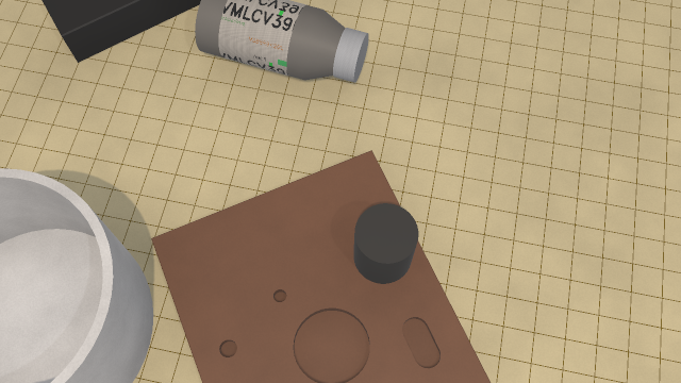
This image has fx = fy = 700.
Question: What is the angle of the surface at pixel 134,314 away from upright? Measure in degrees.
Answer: 0

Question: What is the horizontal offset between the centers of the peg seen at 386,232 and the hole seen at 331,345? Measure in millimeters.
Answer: 56

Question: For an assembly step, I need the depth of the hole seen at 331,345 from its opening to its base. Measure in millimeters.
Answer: 5

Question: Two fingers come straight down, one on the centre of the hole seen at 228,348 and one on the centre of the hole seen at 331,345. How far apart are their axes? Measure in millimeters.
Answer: 53

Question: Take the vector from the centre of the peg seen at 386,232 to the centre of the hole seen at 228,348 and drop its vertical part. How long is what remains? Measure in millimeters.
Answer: 95

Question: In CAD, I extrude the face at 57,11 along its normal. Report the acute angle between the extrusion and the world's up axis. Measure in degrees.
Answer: 0

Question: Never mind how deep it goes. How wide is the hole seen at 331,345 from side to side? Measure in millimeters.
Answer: 40

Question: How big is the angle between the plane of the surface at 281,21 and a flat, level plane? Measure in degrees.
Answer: 11

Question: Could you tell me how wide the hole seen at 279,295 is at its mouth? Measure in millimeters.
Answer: 7

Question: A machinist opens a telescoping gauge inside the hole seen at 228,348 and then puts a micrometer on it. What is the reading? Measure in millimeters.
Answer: 9

